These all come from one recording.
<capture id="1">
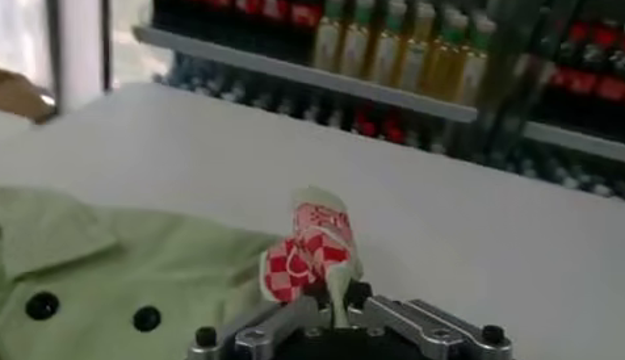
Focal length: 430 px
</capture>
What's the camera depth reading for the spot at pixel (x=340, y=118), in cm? Approx. 125.9 cm.
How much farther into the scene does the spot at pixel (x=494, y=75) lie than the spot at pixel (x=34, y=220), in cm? Approx. 70.5 cm.
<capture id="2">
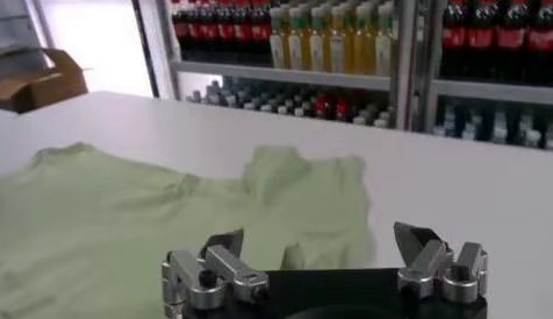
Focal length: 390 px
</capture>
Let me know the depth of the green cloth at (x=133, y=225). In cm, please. Approx. 46.5 cm.
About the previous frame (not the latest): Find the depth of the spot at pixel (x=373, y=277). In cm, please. Approx. 35.4 cm.
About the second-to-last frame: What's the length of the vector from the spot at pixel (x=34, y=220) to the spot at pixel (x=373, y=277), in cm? Approx. 26.8 cm.
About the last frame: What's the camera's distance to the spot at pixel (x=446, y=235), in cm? Approx. 38.5 cm.
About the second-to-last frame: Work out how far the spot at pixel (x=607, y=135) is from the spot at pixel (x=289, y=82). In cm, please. Approx. 87.0 cm.
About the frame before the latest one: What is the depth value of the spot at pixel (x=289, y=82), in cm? Approx. 133.9 cm.
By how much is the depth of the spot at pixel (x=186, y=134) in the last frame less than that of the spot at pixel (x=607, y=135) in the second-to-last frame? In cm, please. 39.0 cm.
